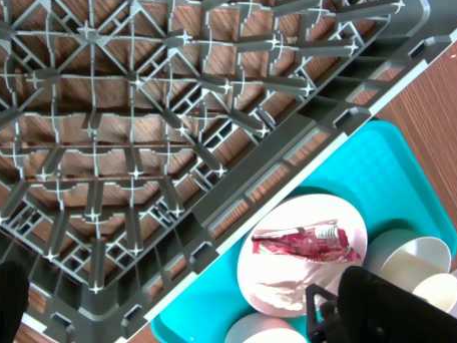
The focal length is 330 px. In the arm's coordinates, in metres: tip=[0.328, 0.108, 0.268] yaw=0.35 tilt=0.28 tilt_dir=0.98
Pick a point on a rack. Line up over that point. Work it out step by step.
Rack: pixel (113, 112)
Where the gripper would land: (126, 122)
Error right in the picture ≈ -0.013 m
Error up in the picture ≈ 0.011 m
Picture right, in the arm's axes = (cos(yaw), sin(yaw)) = (cos(0.35), sin(0.35)) = (0.939, 0.343)
Picture up, in the arm's axes = (-sin(yaw), cos(yaw)) = (-0.343, 0.939)
Move = error right · picture right + error up · picture up = -0.013 · (0.939, 0.343) + 0.011 · (-0.343, 0.939) = (-0.016, 0.006) m
Target = tip + move = (0.328, 0.108) + (-0.016, 0.006) = (0.312, 0.114) m
Length of the move = √((-0.016)² + 0.006²) = 0.017 m
Lined up to begin with (within 0.02 m)? 0.017 < 0.02, so yes
